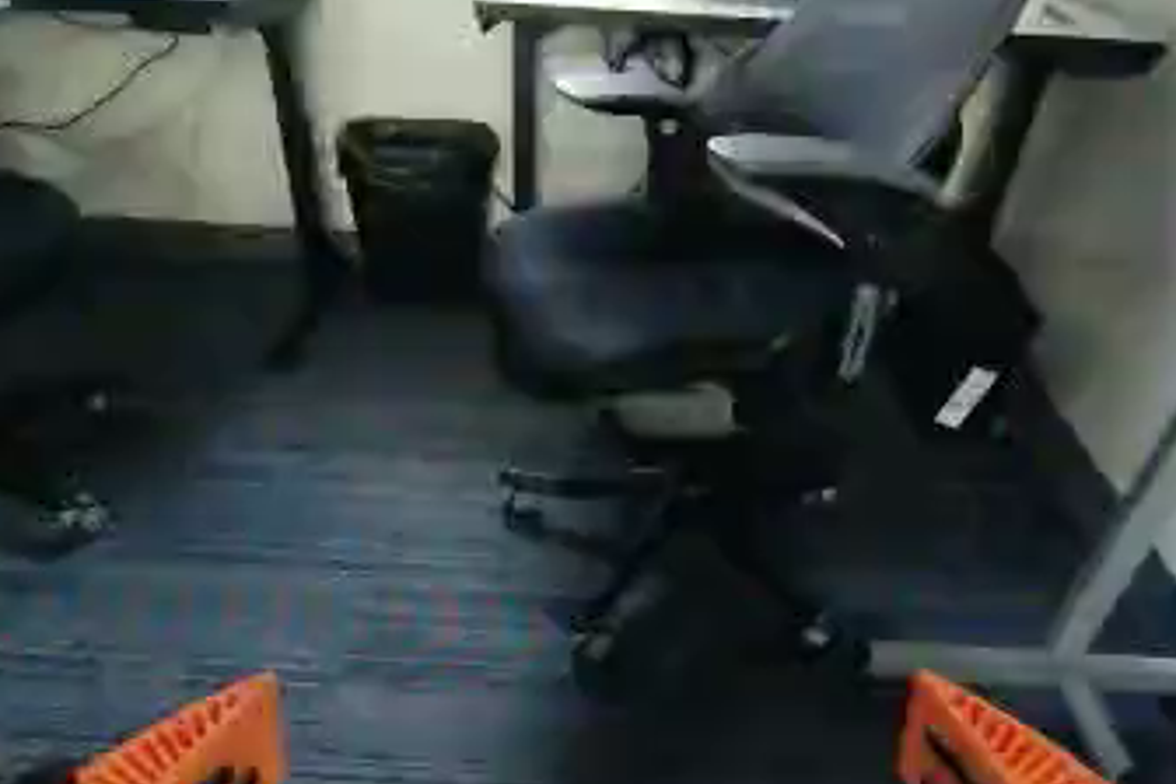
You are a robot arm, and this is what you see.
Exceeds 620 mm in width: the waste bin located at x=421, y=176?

No.

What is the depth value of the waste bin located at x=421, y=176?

~199.0 cm.

